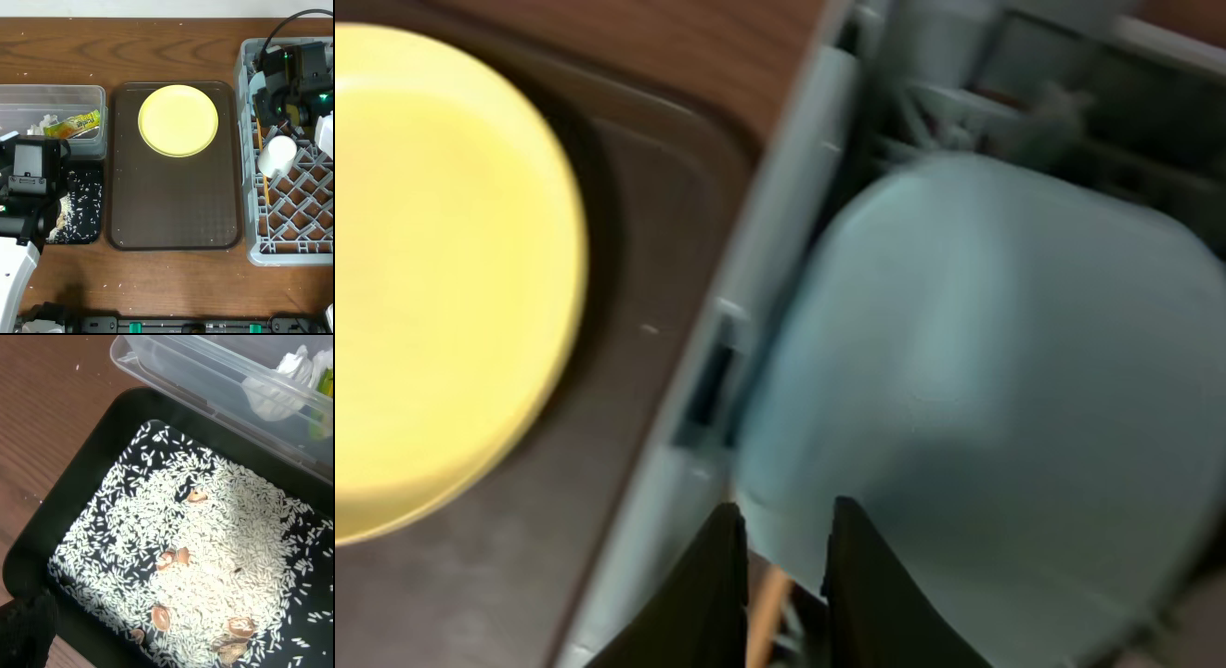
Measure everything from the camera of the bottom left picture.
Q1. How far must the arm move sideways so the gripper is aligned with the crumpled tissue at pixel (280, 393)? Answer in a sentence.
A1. The left-right offset of the crumpled tissue at pixel (280, 393) with respect to the end effector is 4.7 centimetres right.

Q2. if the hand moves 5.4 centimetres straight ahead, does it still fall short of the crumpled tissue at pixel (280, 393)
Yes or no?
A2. Yes

